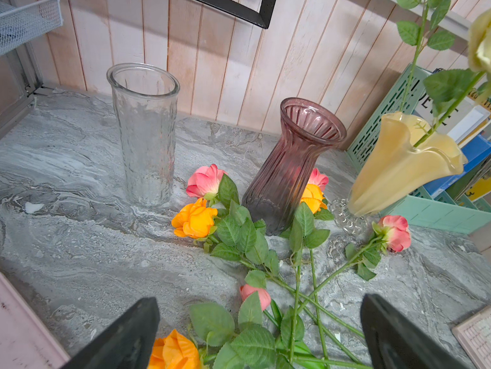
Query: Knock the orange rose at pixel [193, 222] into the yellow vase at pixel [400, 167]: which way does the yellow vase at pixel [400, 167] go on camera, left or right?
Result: right
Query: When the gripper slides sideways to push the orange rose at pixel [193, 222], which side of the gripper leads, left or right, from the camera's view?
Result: left
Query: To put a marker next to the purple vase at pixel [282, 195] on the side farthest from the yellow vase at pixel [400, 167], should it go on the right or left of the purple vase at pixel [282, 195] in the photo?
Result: left
